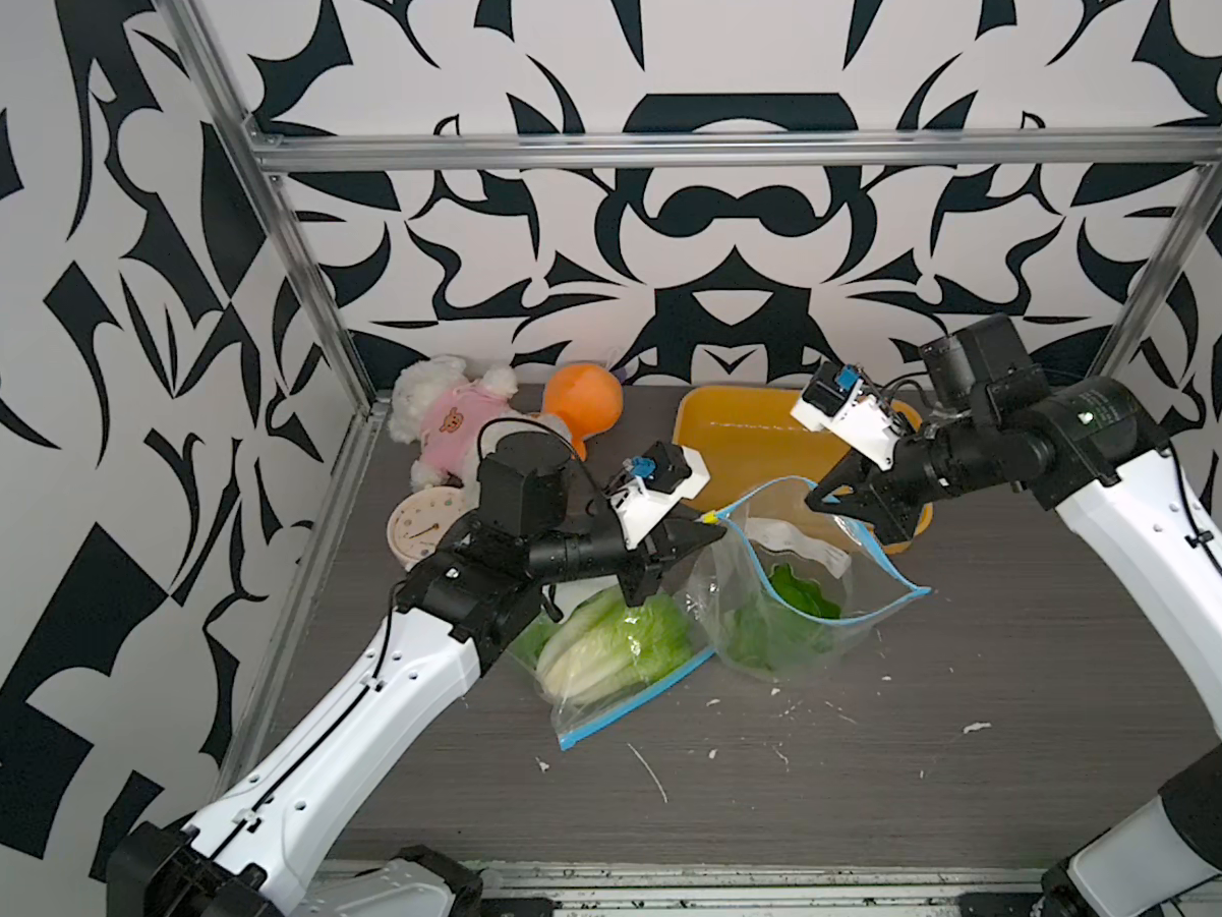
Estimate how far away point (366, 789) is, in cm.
46.5
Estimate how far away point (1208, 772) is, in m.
0.466
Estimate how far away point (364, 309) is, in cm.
113.4
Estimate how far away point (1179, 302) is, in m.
1.084
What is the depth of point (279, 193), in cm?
98.7
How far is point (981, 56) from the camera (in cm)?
89.1
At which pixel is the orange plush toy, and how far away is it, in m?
(586, 397), 1.122 m
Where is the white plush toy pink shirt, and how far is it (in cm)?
(443, 408), 108.6 cm
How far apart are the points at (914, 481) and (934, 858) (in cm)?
45.5
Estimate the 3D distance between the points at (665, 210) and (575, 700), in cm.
63.9
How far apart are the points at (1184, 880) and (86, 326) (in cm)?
101.5
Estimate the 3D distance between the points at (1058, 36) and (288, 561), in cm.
117.1
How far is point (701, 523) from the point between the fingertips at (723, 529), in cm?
3.4
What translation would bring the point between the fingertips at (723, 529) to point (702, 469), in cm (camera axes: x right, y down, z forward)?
-2.0, -5.4, -8.9
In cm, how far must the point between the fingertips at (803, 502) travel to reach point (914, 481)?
12.3
